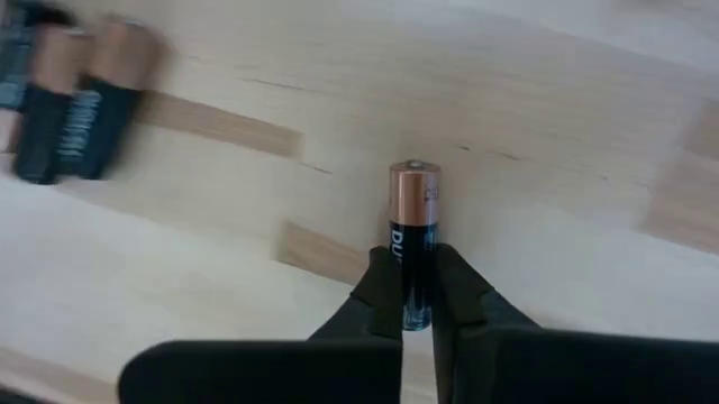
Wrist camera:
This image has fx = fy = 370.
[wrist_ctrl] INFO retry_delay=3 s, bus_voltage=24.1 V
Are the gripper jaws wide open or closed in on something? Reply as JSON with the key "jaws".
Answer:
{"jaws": "closed in on something"}
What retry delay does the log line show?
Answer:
The retry delay is 3 s.
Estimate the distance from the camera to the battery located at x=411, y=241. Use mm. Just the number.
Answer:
98
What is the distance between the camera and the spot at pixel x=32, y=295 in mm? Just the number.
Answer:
129
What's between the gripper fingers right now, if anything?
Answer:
a black and copper battery
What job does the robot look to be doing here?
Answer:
It seems to be picking up or placing batteries on a wooden surface.
